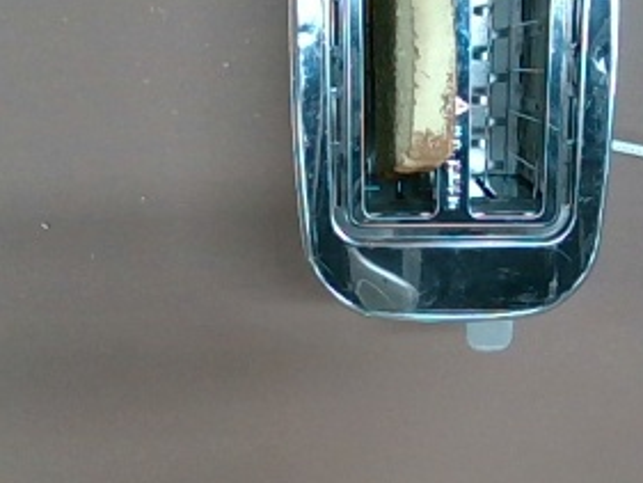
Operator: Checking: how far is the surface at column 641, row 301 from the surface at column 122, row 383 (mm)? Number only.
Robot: 378
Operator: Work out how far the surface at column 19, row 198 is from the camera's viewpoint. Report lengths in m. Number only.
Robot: 0.631
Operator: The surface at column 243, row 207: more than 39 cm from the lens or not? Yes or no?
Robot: Yes
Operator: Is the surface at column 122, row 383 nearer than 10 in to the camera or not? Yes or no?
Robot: No
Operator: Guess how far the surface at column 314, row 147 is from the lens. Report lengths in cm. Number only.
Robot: 43.3
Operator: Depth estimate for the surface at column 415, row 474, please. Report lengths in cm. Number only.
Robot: 64.9
